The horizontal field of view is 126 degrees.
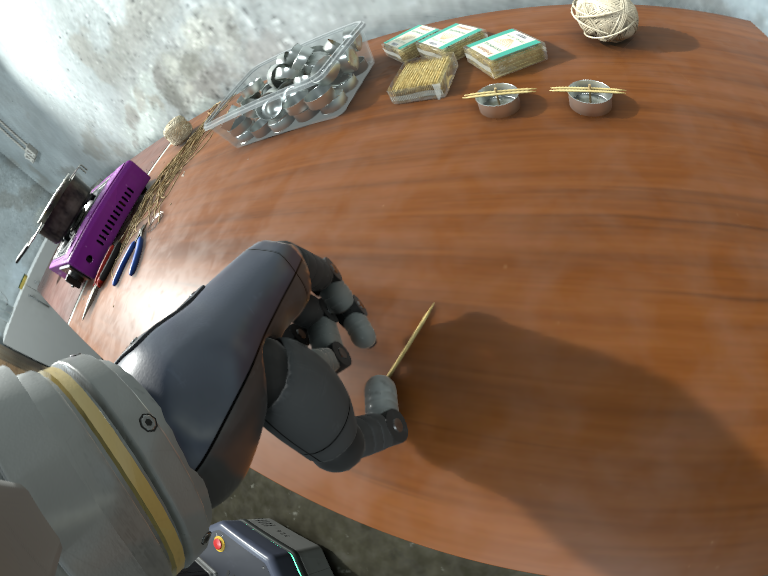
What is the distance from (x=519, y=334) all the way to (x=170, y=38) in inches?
34.71

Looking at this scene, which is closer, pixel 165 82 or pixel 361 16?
pixel 361 16

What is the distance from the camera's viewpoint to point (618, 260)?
0.166 metres

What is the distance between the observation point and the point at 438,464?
15.9cm

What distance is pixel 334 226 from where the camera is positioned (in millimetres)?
275

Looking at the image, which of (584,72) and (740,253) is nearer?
(740,253)

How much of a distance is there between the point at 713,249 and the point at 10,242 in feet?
10.068

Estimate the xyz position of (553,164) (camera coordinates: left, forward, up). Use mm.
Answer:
(-119, 214, 87)

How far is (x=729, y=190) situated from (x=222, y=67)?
0.866 m

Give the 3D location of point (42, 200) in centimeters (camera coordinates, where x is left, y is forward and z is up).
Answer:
(246.2, 158.6, 63.1)

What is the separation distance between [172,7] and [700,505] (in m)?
0.971

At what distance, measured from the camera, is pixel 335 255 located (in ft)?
0.849

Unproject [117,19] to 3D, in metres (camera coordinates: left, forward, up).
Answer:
(0.629, 0.469, 0.634)

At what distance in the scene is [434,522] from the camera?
0.475 feet

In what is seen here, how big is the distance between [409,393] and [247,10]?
27.50 inches

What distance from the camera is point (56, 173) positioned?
1311 mm

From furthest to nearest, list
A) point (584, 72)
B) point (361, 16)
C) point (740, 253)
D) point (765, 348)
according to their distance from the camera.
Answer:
point (361, 16) > point (584, 72) > point (740, 253) > point (765, 348)

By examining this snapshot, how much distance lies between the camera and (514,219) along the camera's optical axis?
208 millimetres

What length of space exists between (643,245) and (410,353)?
15.3 cm

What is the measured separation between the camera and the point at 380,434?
0.441 feet

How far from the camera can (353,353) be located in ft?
0.695

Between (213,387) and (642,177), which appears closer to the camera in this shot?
(213,387)

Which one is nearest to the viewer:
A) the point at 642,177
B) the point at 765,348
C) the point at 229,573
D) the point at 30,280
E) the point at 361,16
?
the point at 765,348
